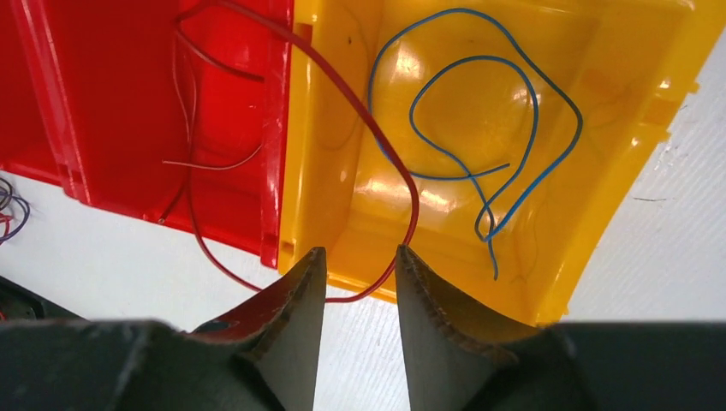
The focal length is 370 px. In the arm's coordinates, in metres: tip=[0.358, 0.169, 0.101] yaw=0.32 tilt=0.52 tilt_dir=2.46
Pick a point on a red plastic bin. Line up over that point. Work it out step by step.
Red plastic bin: pixel (97, 43)
Going straight down, the gripper lands at: (403, 181)
Error right in the picture ~ -0.139 m
Error up in the picture ~ 0.077 m
Picture right, in the arm's axes = (cos(yaw), sin(yaw)) = (cos(0.32), sin(0.32)) = (0.949, 0.315)
Picture up, in the arm's axes = (-sin(yaw), cos(yaw)) = (-0.315, 0.949)
Move = error right * picture right + error up * picture up = -0.139 * (0.949, 0.315) + 0.077 * (-0.315, 0.949) = (-0.156, 0.029) m
Target = tip + move = (0.358, 0.169) + (-0.156, 0.029) = (0.202, 0.198) m
Length of the move = sqrt((-0.156)**2 + 0.029**2) = 0.159 m
Already lined up (within 0.02 m)? 0.159 >= 0.02, so no
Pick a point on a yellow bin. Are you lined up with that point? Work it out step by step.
Yellow bin: pixel (621, 50)
Going straight down, the gripper lands at: (403, 181)
Error right in the picture ~ 0.084 m
Error up in the picture ~ 0.074 m
Picture right, in the arm's axes = (cos(yaw), sin(yaw)) = (cos(0.32), sin(0.32)) = (0.949, 0.315)
Picture up, in the arm's axes = (-sin(yaw), cos(yaw)) = (-0.315, 0.949)
Move = error right * picture right + error up * picture up = 0.084 * (0.949, 0.315) + 0.074 * (-0.315, 0.949) = (0.056, 0.097) m
Target = tip + move = (0.358, 0.169) + (0.056, 0.097) = (0.414, 0.266) m
Length of the move = sqrt(0.056**2 + 0.097**2) = 0.112 m
Lined up (within 0.02 m)? 0.112 >= 0.02, so no
